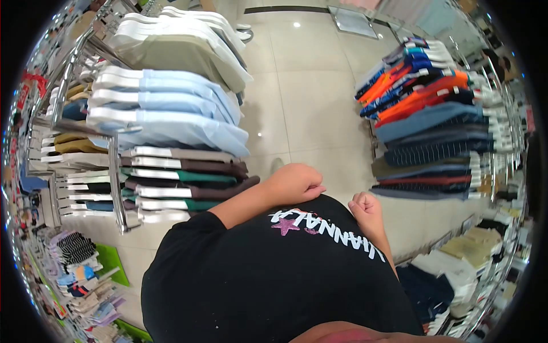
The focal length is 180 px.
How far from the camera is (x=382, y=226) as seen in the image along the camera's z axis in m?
0.342

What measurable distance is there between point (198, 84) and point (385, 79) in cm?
113.1

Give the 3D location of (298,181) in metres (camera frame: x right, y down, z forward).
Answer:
(0.052, 0.010, 0.344)

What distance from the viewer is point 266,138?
1.528m

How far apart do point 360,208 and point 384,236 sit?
10.4 centimetres

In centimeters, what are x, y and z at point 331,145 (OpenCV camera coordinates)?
(54.9, -28.2, 152.3)

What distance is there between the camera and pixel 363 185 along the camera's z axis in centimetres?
149.8

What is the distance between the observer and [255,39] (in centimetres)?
159.2

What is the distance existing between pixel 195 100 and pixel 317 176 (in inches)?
12.14

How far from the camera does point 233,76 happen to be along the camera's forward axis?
49.5 centimetres

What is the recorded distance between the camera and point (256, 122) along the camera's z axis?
1.551 meters

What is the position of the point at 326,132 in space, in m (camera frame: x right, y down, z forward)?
(0.495, -0.400, 1.499)

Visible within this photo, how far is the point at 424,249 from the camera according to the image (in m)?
1.678

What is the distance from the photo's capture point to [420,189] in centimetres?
67.5

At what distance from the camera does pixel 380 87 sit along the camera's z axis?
94.7 centimetres

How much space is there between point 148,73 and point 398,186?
121.9cm
